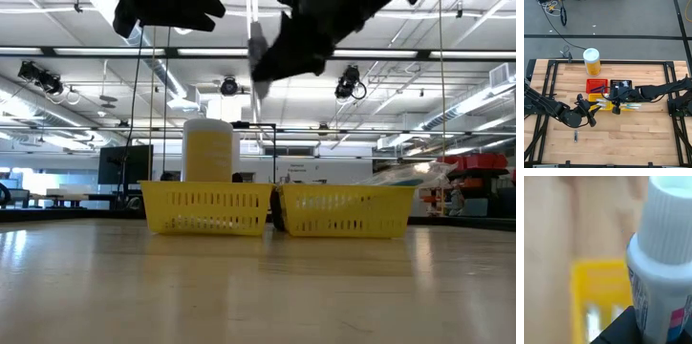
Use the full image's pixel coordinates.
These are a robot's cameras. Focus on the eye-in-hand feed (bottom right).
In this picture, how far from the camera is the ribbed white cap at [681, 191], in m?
Looks like 0.052 m.
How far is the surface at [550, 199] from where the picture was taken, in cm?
It's roughly 42.5 cm from the lens.
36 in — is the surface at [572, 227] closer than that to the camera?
yes
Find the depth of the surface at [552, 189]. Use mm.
Depth: 440 mm.
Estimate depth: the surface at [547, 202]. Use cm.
Roughly 42.0 cm from the viewpoint.
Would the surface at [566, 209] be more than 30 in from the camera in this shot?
no
